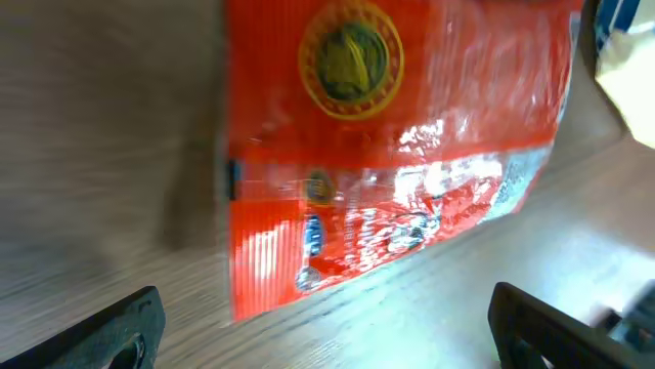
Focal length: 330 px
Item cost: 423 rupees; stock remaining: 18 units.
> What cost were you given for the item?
423 rupees
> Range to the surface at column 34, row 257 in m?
Somewhere near 0.089 m.
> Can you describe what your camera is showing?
A shiny red plastic packet with a round gold and green emblem lies on a brownish-grey surface, with dark gripper fingers at the bottom corners of the view.
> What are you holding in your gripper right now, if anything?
Nothing
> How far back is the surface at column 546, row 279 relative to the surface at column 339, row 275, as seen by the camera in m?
by 0.181 m
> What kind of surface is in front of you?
A brownish-grey, wood-like surface
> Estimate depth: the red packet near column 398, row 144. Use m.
Maybe 0.105 m.
